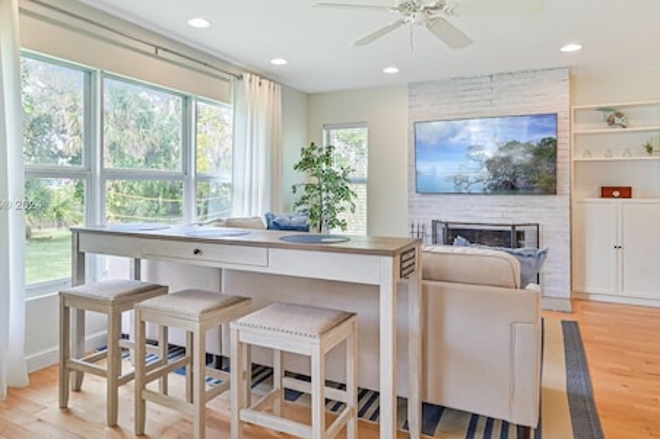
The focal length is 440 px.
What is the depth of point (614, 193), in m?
4.621
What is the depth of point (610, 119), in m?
4.613
